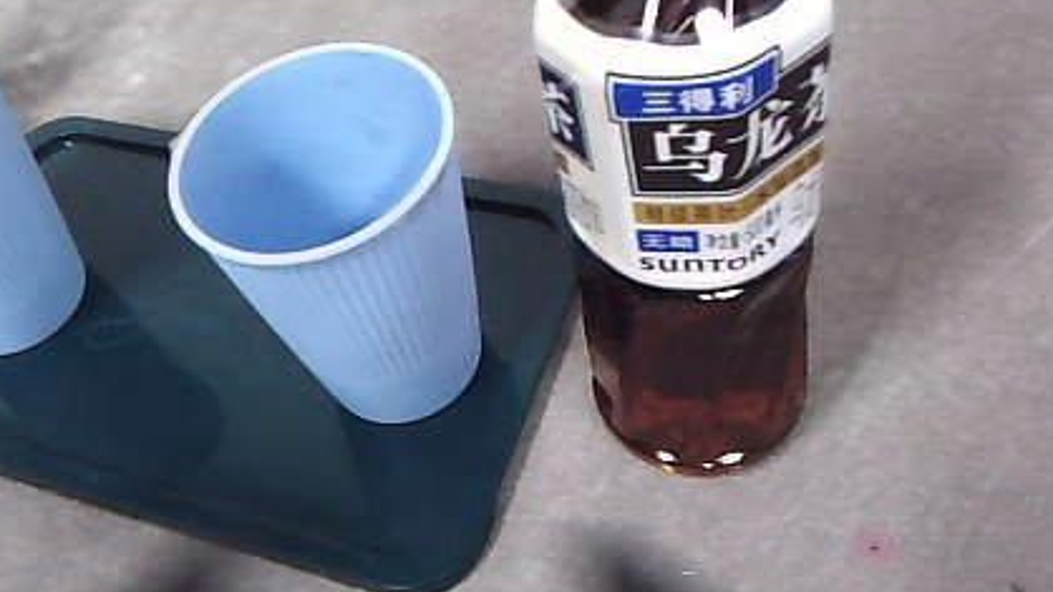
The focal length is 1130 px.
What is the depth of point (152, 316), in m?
0.425
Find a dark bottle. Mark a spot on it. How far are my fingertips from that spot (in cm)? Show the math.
Where the fingertips would meet: at (409, 563), depth: about 12.3 cm
Dark bottle: at (683, 170), depth: about 24.2 cm
Ahead = object depth - fingertip depth = 24.2 - 12.3 = 11.9 cm
Right of the fingertips: about 5.9 cm
Down from the fingertips: about -5.5 cm
Straight-line distance = sqrt(ahead^2 + right^2 + down^2) = sqrt(11.9^2 + 5.9^2 + (-5.5)^2) = 14.4 cm
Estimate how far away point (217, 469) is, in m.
0.381
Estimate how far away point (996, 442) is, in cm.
33.7
